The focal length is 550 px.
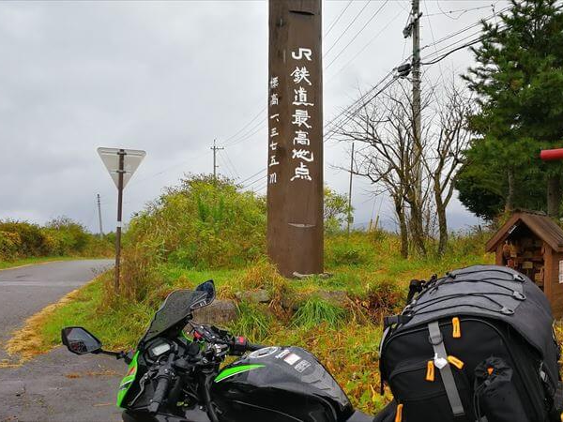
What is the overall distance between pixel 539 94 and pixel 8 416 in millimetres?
11089

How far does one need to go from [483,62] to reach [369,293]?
901cm

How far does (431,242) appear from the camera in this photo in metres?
12.1

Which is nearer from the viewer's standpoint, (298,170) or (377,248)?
(298,170)

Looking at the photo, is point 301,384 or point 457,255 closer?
point 301,384

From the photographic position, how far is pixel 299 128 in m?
9.31

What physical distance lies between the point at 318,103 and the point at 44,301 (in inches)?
310

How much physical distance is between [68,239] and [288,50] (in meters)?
30.5

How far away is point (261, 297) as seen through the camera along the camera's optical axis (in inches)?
290

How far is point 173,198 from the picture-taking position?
13580 mm

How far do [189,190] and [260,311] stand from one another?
9.78 m

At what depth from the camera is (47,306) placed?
38.9 feet

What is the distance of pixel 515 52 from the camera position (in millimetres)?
12475

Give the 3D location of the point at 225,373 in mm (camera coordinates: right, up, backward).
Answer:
(-223, -651, -2188)

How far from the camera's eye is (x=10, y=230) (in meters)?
29.9

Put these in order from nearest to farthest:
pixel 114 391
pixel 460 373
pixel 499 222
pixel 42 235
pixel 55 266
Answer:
pixel 460 373, pixel 114 391, pixel 499 222, pixel 55 266, pixel 42 235

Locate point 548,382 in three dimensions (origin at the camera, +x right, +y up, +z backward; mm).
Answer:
(952, -611, -1939)

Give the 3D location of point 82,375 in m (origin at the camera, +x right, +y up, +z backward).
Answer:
(-2.30, -1.90, -6.33)

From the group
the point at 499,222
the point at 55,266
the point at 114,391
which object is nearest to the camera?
the point at 114,391

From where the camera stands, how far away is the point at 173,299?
8.15 ft

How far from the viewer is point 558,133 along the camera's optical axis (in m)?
12.3

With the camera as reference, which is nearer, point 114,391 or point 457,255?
point 114,391

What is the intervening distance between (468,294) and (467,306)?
103 mm
